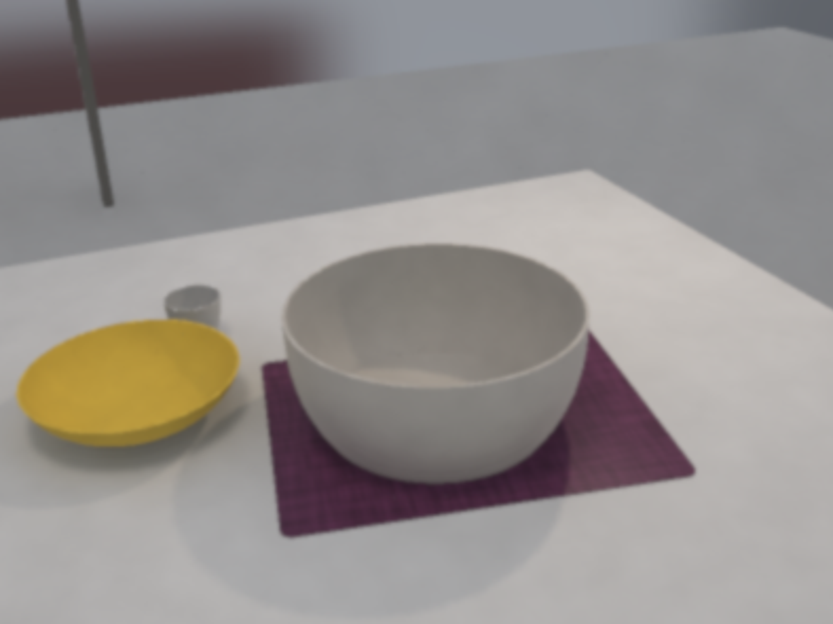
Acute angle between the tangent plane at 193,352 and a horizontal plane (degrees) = 45°
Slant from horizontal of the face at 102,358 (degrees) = 43°
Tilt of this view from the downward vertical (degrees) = 62°
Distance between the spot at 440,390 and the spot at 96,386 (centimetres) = 37.5 cm
